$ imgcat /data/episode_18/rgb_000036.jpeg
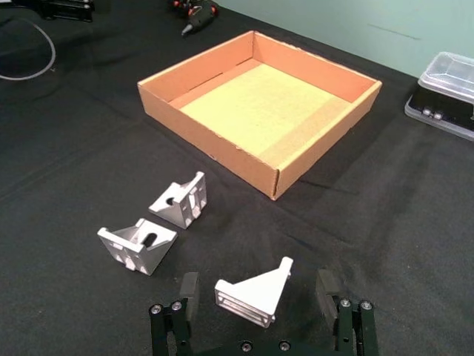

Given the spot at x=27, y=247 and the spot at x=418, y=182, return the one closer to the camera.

the spot at x=27, y=247

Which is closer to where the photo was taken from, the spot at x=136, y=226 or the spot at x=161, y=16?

the spot at x=136, y=226

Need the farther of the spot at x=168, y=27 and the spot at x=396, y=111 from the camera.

the spot at x=168, y=27

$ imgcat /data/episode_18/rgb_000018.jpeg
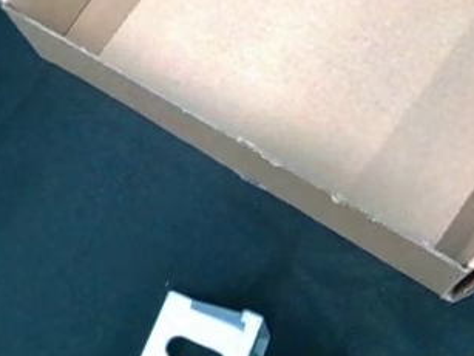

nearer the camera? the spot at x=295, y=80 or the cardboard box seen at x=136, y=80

the cardboard box seen at x=136, y=80

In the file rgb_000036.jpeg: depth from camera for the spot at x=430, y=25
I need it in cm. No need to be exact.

59 cm

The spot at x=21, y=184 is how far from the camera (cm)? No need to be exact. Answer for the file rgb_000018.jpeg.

24 cm

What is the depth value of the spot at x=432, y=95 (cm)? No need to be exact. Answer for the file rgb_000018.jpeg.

24 cm

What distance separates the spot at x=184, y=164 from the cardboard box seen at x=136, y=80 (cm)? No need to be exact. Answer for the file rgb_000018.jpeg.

4 cm

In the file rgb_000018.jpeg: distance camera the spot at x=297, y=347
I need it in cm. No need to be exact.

21 cm

